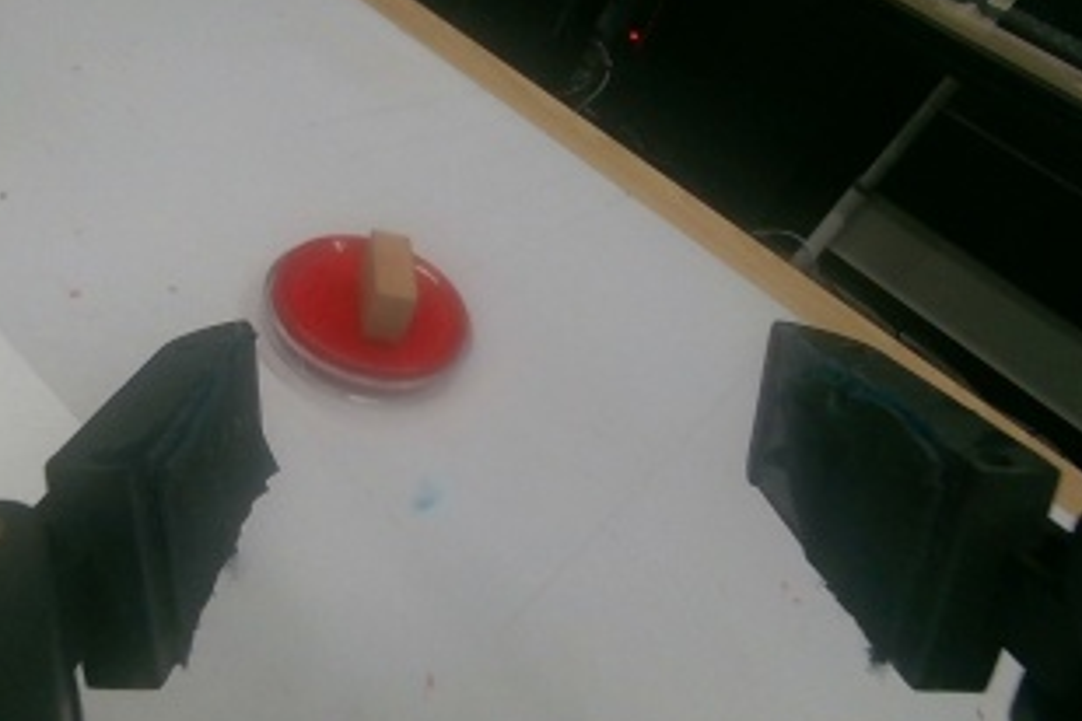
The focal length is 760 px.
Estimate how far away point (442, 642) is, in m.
0.215
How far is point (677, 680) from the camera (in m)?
0.231
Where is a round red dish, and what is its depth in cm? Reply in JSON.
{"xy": [316, 271], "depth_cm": 29.0}
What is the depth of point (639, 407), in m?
0.318
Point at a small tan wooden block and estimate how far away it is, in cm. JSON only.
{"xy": [390, 274], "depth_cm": 26.6}
